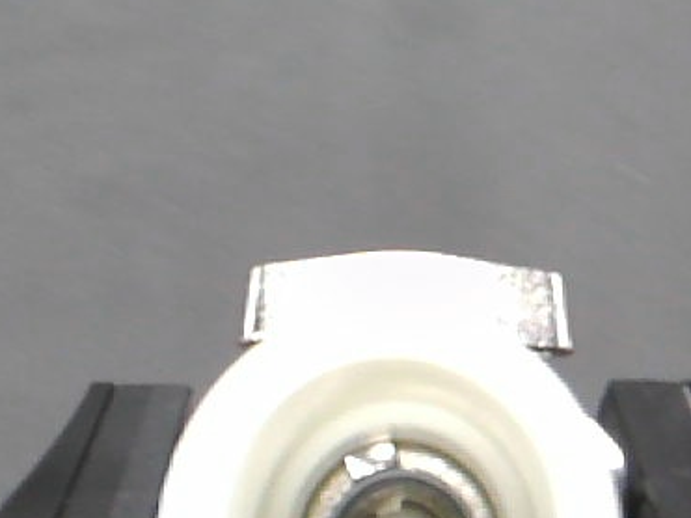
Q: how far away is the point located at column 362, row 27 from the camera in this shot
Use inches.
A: 25.5 inches.
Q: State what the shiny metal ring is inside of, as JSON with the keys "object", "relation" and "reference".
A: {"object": "shiny metal ring", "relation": "in", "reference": "round whitish part"}
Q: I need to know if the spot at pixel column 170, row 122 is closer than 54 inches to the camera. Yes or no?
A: Yes.
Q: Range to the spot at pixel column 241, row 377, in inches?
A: 4.0 inches.
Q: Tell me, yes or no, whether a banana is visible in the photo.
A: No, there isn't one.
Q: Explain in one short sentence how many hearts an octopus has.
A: An octopus has three hearts.
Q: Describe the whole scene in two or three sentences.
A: A round, whitish part with a shiny metal ring in its centre fills the bottom middle of the view, with a bright, overexposed piece with metallic ends just above it. Dark blocky shapes sit at the lower left and lower right. Behind everything is a plain, slightly blurry grey surface.
